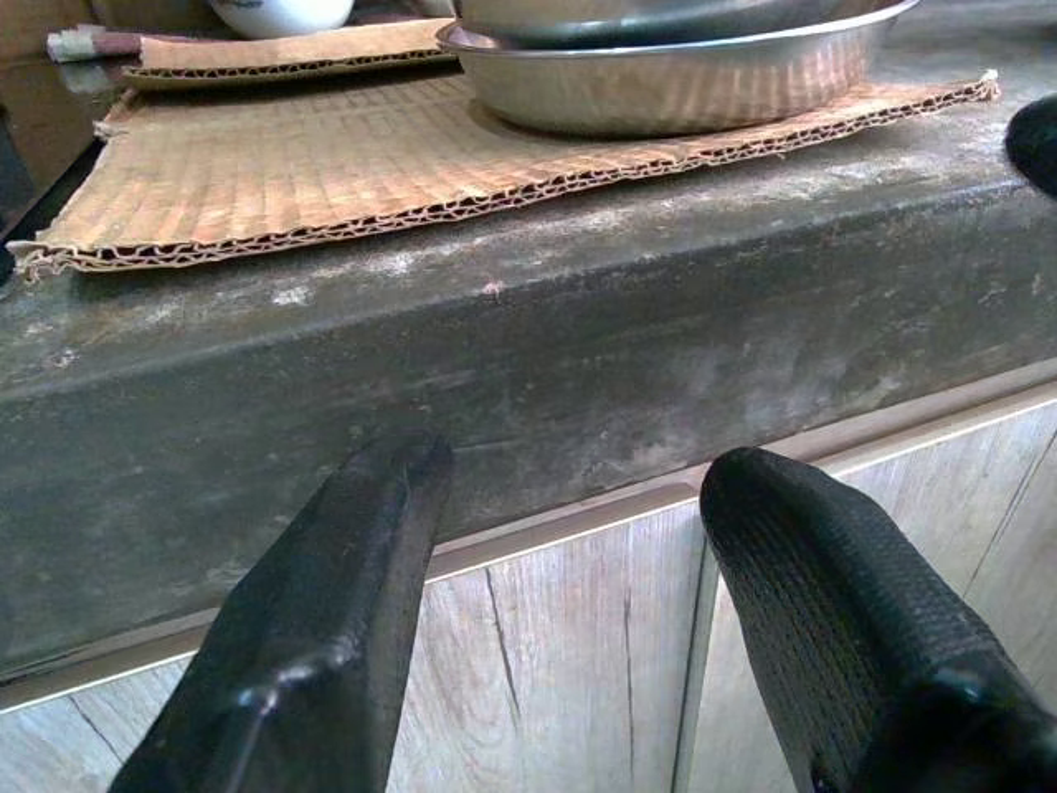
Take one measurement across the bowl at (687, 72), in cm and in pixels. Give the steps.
Real size: about 12.7 cm
Edge pixels: (472, 84), (868, 62)
Apparent size = sqrt((868 - 472)^2 + (84 - 62)^2) = 397 px
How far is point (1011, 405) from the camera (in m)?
0.243
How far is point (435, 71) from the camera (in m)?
0.343
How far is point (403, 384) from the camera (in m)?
0.158
